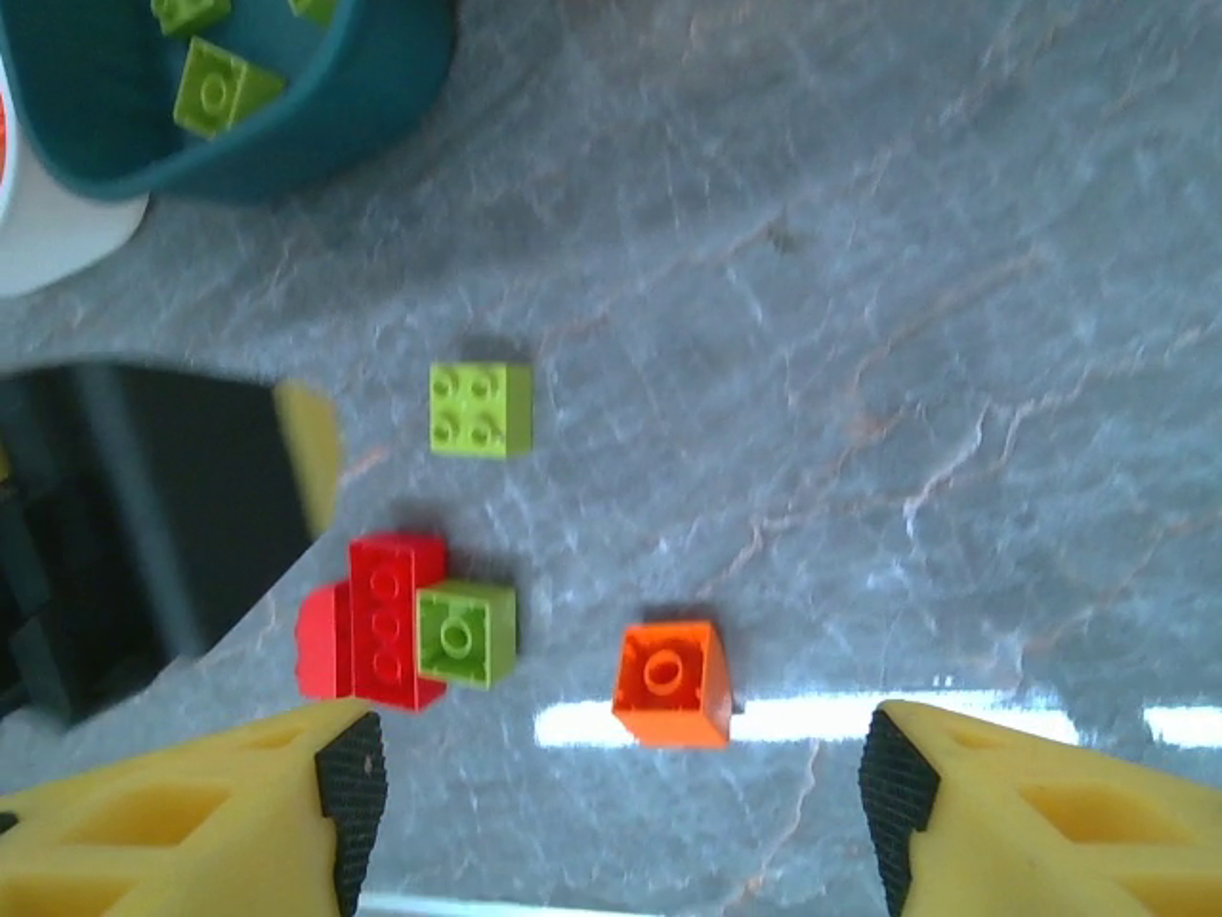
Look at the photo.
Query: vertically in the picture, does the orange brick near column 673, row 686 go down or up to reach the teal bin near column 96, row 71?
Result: up
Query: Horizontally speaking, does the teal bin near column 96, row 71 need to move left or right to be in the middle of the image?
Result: right
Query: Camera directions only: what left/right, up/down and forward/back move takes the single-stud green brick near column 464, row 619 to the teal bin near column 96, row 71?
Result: 15.1 centimeters left, then 21.1 centimeters up, then 2.4 centimeters forward
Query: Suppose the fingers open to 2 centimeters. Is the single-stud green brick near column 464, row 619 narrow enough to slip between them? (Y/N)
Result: N
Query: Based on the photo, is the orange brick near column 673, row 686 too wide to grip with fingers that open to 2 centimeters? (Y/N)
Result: Y
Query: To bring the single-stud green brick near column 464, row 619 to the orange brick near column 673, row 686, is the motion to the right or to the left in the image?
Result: right
